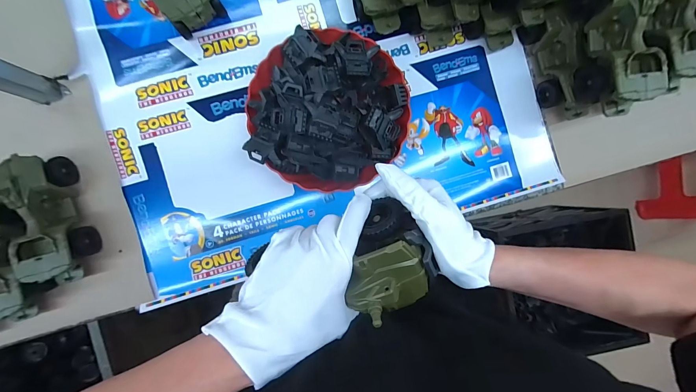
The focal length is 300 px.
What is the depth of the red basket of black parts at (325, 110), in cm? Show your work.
Endpoints: (245, 109), (410, 109)
True span ≈ 26.1 cm
Apparent span = 410 − 245 = 165 px
Depth = focal length × true span ÷ apparent span = 300 × 26.1 ÷ 165 = 47.5 cm
